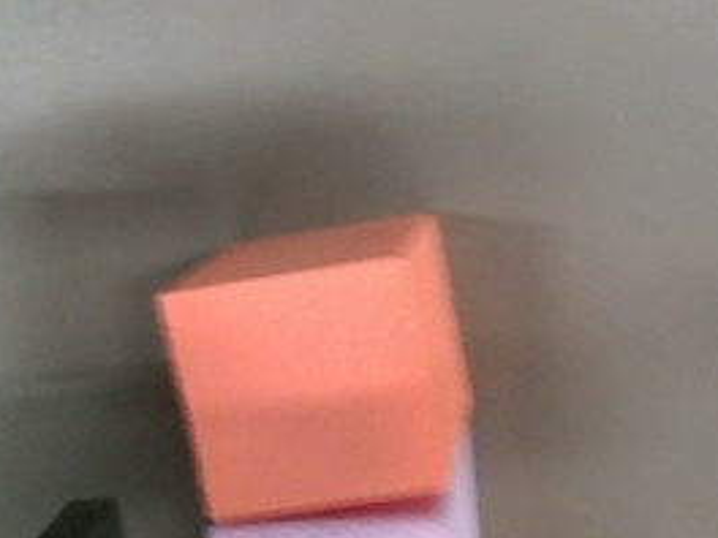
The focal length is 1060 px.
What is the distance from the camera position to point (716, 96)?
0.948 ft

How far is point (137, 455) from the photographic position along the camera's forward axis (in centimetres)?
34.9

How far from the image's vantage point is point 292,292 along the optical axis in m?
0.26

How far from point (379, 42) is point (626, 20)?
0.07 metres

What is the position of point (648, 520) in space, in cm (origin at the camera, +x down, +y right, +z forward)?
(7.6, 8.9, 32.4)

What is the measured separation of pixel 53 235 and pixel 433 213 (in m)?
0.12

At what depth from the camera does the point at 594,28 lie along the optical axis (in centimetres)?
29.1

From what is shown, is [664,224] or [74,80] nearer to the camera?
[664,224]

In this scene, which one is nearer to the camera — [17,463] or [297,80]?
[297,80]

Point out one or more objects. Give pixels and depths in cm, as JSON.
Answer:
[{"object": "orange block", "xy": [311, 368], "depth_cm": 26.4}]

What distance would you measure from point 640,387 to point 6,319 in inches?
7.71

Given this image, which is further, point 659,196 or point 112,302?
point 112,302

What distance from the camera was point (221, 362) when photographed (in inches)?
10.56

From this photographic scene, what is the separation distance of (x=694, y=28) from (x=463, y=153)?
3.00 inches

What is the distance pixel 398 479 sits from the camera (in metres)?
0.27

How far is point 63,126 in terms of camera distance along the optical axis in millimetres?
329

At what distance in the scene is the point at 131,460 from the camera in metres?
0.35

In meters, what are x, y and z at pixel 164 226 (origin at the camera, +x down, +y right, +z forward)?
(-0.014, -0.058, 0.330)
